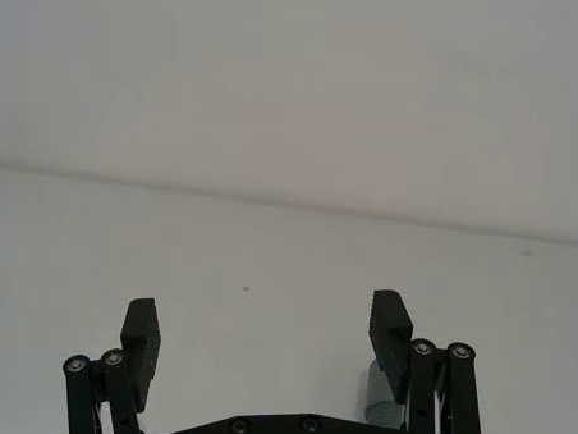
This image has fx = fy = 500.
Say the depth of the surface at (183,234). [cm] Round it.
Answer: Approx. 48 cm.
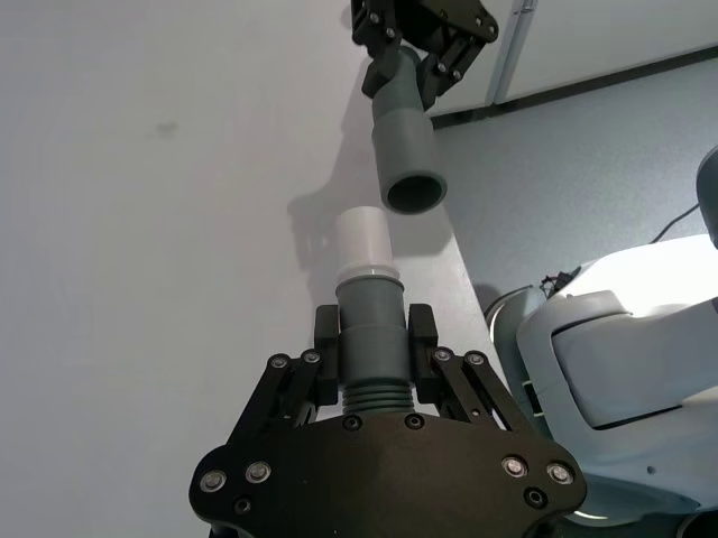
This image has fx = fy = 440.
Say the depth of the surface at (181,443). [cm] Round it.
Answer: Approx. 24 cm.
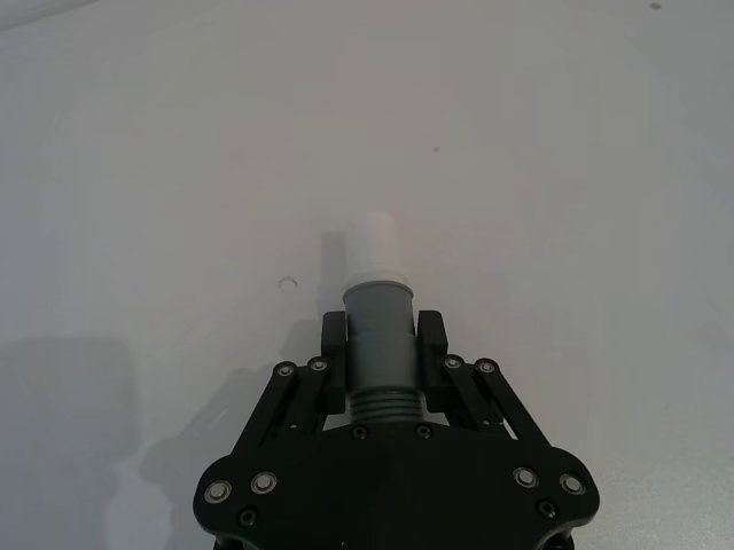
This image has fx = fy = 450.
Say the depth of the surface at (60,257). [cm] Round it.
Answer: Approx. 18 cm.
